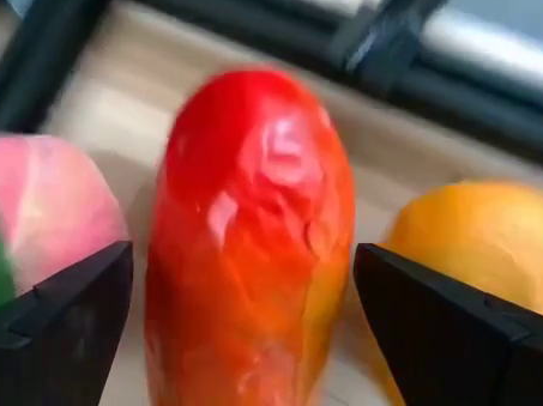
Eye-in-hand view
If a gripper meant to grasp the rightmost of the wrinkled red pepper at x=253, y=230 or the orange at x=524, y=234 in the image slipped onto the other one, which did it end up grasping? The wrinkled red pepper
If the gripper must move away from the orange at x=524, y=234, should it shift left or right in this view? Left
